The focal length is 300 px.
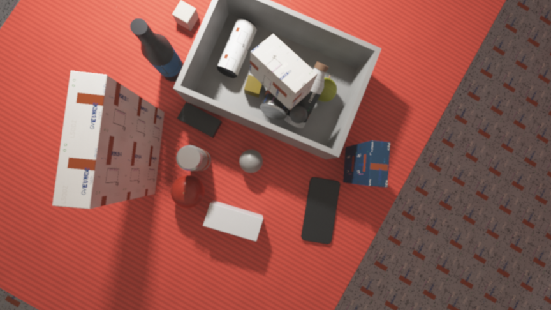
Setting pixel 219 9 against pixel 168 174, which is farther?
pixel 168 174

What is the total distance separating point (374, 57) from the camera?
2.209 ft

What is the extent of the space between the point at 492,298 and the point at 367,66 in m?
1.72

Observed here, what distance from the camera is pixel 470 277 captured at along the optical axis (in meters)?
1.69

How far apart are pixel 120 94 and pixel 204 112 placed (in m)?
0.25

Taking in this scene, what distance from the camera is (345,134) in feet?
2.16

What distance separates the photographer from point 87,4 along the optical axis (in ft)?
2.47

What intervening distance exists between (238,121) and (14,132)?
53.7cm

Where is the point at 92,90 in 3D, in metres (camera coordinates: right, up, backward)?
(-0.275, 0.097, -0.454)

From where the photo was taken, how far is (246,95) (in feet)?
2.52

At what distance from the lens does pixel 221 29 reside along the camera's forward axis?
77.0 centimetres

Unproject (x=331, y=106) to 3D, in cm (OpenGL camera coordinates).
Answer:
(14.3, 12.3, -78.1)

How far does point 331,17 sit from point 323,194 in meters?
0.46

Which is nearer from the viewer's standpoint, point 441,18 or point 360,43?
point 360,43

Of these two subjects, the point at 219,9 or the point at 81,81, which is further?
the point at 219,9

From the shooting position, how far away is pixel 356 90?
0.69 meters

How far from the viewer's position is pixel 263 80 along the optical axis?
0.66m
